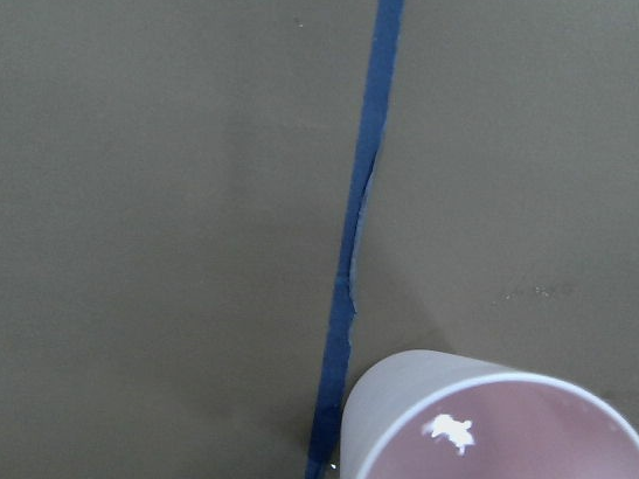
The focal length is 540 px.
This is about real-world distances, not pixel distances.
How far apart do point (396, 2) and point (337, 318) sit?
0.122 metres

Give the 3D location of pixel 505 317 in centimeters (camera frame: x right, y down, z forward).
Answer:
(7.2, 3.0, 21.1)

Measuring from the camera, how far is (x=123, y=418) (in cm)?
19.9

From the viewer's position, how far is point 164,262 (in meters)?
0.200

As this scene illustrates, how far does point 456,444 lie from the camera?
204 millimetres

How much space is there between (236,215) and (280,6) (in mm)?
80

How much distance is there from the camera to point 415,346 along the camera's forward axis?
0.208m

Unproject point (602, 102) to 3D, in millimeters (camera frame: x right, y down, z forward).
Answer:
(111, -54, 214)

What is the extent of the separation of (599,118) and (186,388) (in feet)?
0.623

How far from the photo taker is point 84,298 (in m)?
0.198

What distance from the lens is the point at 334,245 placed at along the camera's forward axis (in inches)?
8.08

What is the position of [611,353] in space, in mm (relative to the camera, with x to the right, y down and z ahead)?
(114, 45, 214)

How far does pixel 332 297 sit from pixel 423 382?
0.159ft

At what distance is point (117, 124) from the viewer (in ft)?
0.654

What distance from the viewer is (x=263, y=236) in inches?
8.00

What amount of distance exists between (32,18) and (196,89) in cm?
6.5

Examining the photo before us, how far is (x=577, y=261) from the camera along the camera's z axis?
8.38 inches

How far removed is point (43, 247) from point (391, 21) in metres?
0.155
